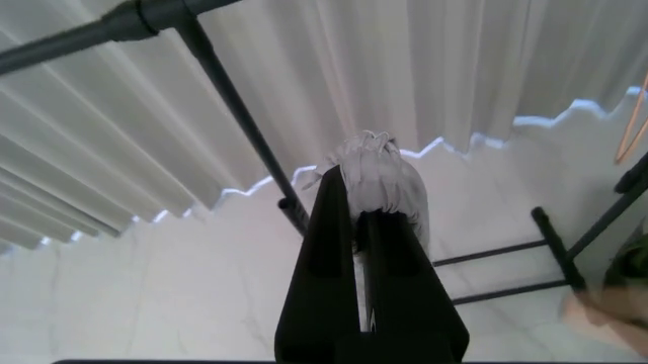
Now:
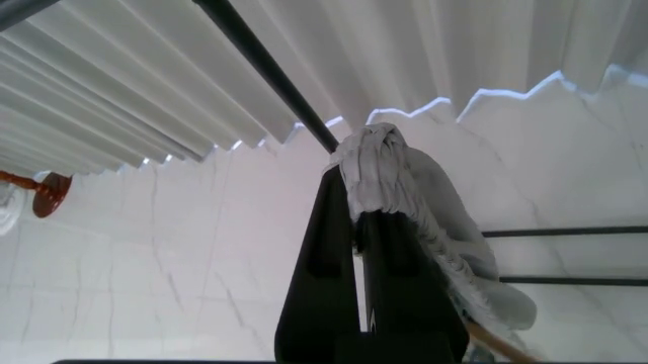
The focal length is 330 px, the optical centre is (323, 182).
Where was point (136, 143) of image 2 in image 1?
[36, 220]
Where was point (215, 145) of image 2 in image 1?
[135, 217]
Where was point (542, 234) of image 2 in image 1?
[451, 263]
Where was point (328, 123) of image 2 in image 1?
[256, 187]
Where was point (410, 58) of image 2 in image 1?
[327, 125]
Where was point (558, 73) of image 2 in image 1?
[440, 138]
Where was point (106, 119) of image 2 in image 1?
[2, 194]
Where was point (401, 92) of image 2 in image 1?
[321, 155]
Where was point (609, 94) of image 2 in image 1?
[475, 150]
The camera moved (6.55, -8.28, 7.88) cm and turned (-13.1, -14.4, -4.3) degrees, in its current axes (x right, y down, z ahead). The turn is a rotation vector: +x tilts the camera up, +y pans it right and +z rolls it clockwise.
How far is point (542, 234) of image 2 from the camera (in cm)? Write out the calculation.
In image 1: (451, 263)
Lens distortion: small
Corrected for the turn = (451, 263) rotated by (13.1, 14.4, 4.3) degrees = (548, 205)
Parallax in y = 205 − 234 = -29 px
Pixels from centre = 205 − 182 = 23 px
Depth = (focal length × move down − pixels from centre × move ahead) / parallax = (330 × (-8.28) − 23 × 7.88) / (-29) = (-2732.4 − 181.24) / (-29) = -2913.64 / (-29) = 100.5 cm
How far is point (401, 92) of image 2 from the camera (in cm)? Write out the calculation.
In image 1: (321, 155)
Lens distortion: small
Corrected for the turn = (321, 155) rotated by (13.1, 14.4, 4.3) degrees = (413, 77)
Parallax in y = 77 − 92 = -15 px
Pixels from centre = 77 − 182 = -105 px
Depth = (focal length × move down − pixels from centre × move ahead) / parallax = (330 × (-8.28) − (-105) × 7.88) / (-15) = (-2732.4 − (-827.4)) / (-15) = -1905 / (-15) = 127.0 cm
